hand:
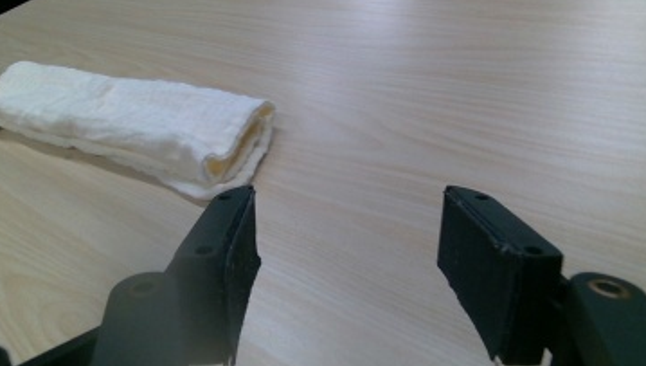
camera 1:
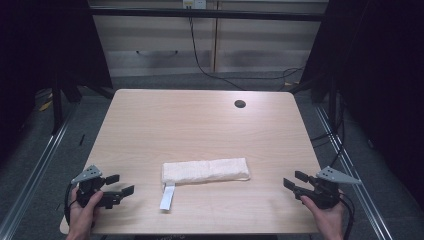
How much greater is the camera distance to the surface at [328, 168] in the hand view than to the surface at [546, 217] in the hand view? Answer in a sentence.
It's 0.045 m deeper.
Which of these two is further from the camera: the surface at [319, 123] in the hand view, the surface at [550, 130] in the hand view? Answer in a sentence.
The surface at [319, 123] in the hand view sits farther back.
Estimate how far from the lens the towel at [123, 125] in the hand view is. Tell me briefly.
Approximately 0.247 m.
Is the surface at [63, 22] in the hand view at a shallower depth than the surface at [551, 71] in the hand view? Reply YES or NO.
NO
